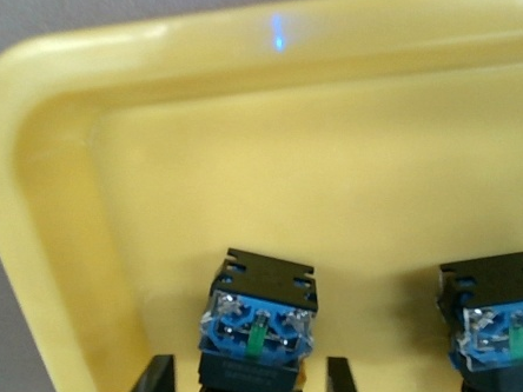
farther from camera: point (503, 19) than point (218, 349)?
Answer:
no
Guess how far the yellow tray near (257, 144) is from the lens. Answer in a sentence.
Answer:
The distance between the camera and the yellow tray near (257, 144) comes out to 15.1 centimetres.
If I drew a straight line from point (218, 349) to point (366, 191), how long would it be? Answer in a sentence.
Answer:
The actual distance between point (218, 349) and point (366, 191) is close to 7.3 centimetres.
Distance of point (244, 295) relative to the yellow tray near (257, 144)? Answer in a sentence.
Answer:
The real-world distance between the yellow tray near (257, 144) and point (244, 295) is approximately 4.9 centimetres.
